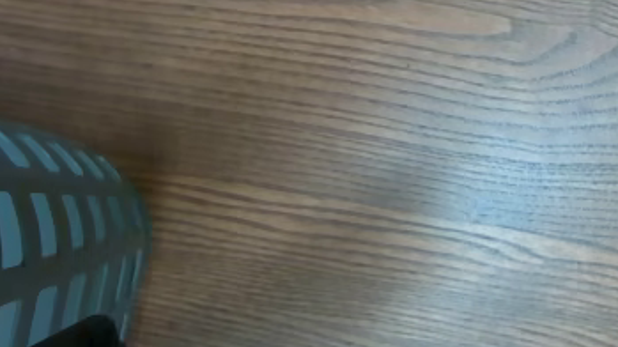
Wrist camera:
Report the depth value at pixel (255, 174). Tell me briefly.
The estimated depth of pixel (255, 174) from the camera is 34.3 centimetres.

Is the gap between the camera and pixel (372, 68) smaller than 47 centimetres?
Yes.

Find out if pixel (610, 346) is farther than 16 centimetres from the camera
Yes.

